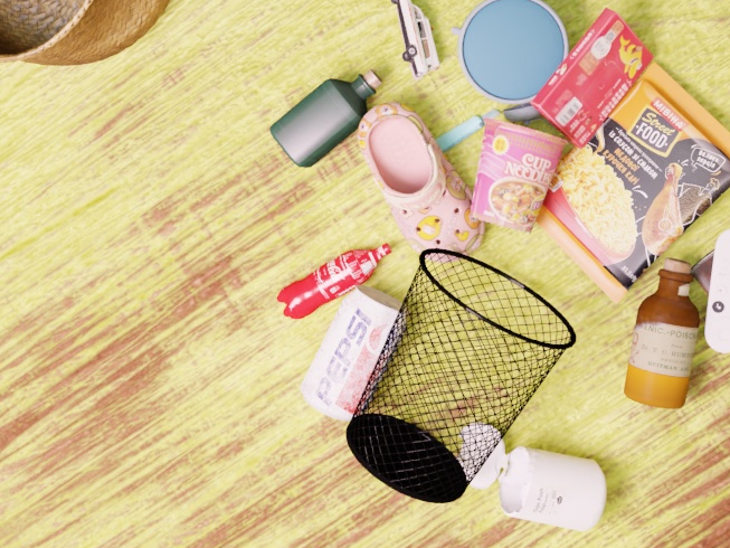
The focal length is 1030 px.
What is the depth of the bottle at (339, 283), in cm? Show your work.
Opposite edges: (283, 309), (390, 247)
Physical size ~ 14.0 cm
Apparent size = sqrt((390 - 283)**2 + (309 - 247)**2) = 124 px
Depth = focal length * physical size / apparent size = 1030 * 14.0 / 124 = 116.3 cm
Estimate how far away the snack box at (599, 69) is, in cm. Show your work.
Opposite edges: (632, 30), (555, 127)
Physical size ~ 13.4 cm
Apparent size = sqrt((632 - 555)**2 + (127 - 30)**2) = 124 px
Depth = focal length * physical size / apparent size = 1030 * 13.4 / 124 = 111.3 cm
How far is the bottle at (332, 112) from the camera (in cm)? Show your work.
Opposite edges: (284, 151), (377, 75)
Physical size ~ 13.6 cm
Apparent size = sqrt((377 - 284)**2 + (151 - 75)**2) = 120 px
Depth = focal length * physical size / apparent size = 1030 * 13.6 / 120 = 116.7 cm
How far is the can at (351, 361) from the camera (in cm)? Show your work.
Opposite edges: (379, 290), (322, 414)
Physical size ~ 15.2 cm
Apparent size = sqrt((379 - 322)**2 + (414 - 290)**2) = 136 px
Depth = focal length * physical size / apparent size = 1030 * 15.2 / 136 = 115.1 cm
